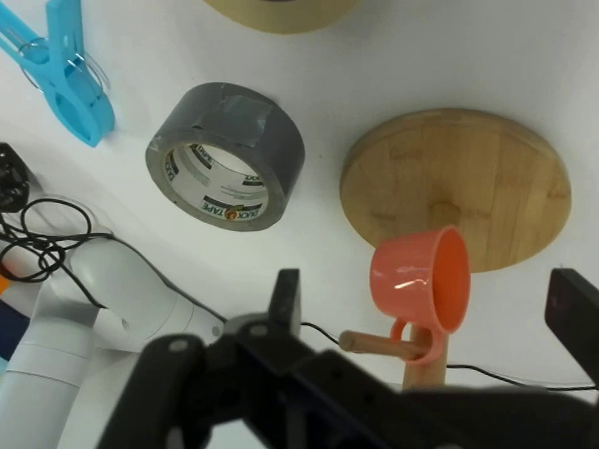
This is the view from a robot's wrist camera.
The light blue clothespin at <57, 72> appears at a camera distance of 317 mm.
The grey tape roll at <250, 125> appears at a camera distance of 283 mm.
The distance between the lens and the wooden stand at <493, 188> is 285 mm.
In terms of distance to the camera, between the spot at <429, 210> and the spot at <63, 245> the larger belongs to the spot at <63, 245>.
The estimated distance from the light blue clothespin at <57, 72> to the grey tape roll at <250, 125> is 141 mm.
